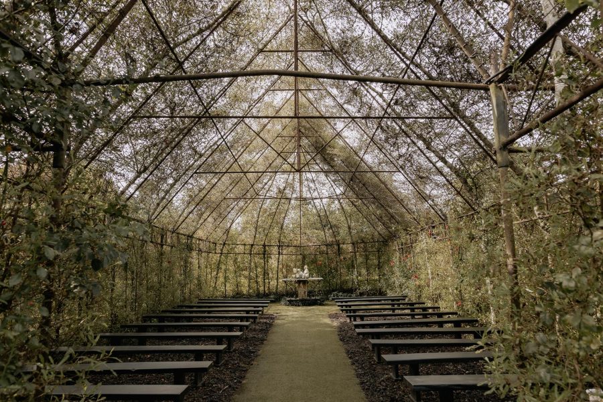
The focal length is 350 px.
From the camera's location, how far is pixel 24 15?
6.33 ft

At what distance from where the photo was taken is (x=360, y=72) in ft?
20.9

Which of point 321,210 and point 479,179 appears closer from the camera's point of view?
point 479,179

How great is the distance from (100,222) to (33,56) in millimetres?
978

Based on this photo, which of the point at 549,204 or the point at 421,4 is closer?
the point at 549,204

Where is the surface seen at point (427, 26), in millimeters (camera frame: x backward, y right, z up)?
(-4789, 1711, 2377)

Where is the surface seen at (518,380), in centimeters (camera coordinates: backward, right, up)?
(-190, 117, -97)

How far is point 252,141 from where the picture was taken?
9562 millimetres

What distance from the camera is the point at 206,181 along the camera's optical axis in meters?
9.68

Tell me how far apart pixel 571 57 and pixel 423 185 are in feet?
20.1

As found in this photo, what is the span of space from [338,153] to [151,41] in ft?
21.1

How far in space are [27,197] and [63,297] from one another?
2.71ft

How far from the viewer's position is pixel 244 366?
5496mm

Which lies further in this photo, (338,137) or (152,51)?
(338,137)

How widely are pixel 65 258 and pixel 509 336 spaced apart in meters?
2.76

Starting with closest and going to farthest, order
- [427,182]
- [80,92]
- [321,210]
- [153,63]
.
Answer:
[80,92]
[153,63]
[427,182]
[321,210]

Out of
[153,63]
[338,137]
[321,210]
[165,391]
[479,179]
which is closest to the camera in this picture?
[165,391]

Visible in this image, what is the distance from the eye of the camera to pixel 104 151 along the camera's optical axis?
17.1 feet

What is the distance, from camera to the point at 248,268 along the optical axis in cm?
1425

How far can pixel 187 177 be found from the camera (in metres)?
8.32

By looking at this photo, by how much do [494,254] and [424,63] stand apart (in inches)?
155

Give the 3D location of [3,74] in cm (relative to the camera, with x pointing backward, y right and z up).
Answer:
(-173, -146, 62)

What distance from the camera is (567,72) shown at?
1.86 metres
